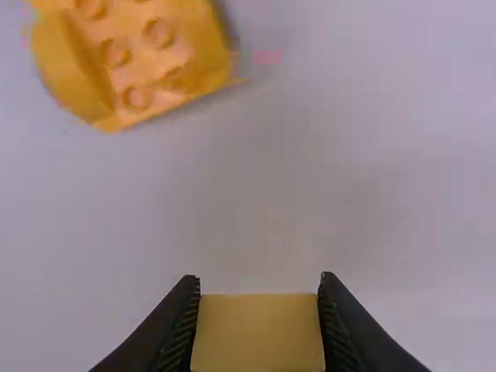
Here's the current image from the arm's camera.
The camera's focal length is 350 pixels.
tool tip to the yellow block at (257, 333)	0.013 metres
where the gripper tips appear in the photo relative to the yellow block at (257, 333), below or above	above
